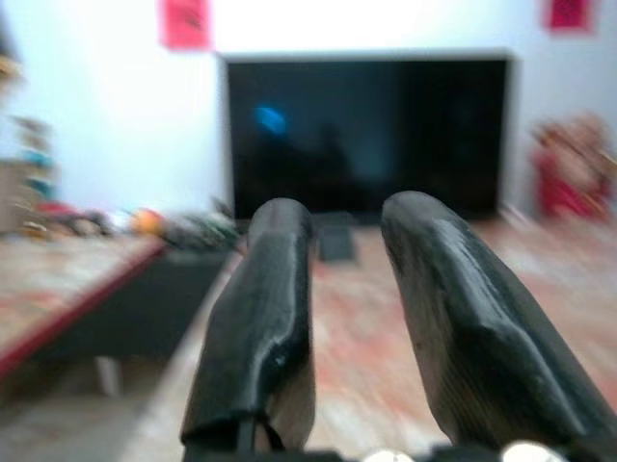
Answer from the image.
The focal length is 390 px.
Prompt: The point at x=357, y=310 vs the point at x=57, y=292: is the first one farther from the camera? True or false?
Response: False

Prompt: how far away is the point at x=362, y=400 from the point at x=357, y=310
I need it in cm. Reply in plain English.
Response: The point at x=357, y=310 and the point at x=362, y=400 sit about 18.9 cm from each other.

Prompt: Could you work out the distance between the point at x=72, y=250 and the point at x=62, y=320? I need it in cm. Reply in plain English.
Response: The estimated distance from the point at x=62, y=320 to the point at x=72, y=250 is 40.6 cm.

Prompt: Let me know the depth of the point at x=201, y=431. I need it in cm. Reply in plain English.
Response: The z-distance from the camera to the point at x=201, y=431 is 6.0 cm.

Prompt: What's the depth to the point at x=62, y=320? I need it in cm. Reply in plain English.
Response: The point at x=62, y=320 has a depth from the camera of 52.3 cm.

